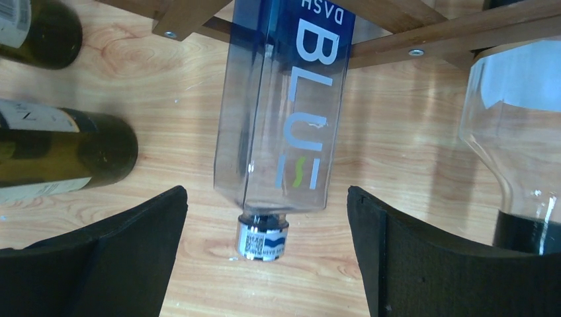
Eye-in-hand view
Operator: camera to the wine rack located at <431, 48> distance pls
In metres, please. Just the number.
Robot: 0.145
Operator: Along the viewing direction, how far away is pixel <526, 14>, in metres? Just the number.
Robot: 0.115
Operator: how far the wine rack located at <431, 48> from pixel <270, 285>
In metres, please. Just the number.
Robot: 0.230
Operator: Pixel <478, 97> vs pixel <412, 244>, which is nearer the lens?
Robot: pixel <412, 244>
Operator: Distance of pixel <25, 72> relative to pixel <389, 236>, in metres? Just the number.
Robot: 0.413
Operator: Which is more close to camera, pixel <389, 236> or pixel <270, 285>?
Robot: pixel <389, 236>
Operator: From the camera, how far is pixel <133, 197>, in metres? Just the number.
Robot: 0.294
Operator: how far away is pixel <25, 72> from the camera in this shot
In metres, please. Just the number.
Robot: 0.320
